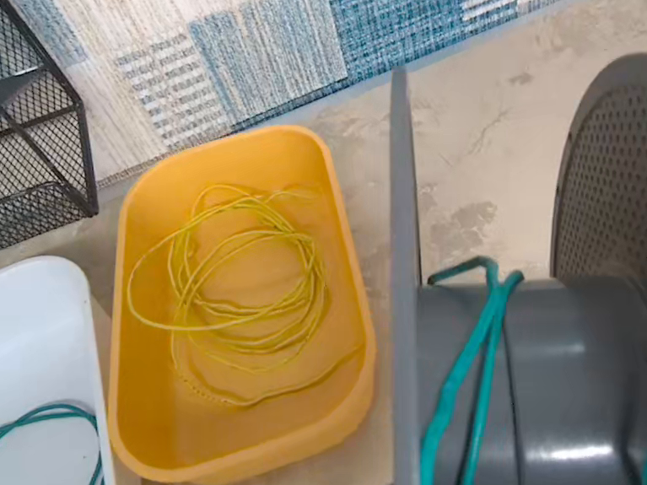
**Distance from camera to the spot at x=34, y=115: does it exceed 0.3 m? Write 1 for yes and 0 for no.**
1

**Which has the larger depth value, the spot at x=457, y=363 or the spot at x=30, y=424?**
spot at x=30, y=424

**Depth reading at the spot at x=185, y=121 (m)? A rough figure will do. Digits only.**
0.59

**am i right that the spot at x=202, y=86 is further from camera than the spot at x=208, y=343
Write 1 for yes and 0 for no.**
1

**For this image, determine the depth of the spot at x=45, y=415. Report lengths in m. A rough figure will do. Digits only.**
0.45

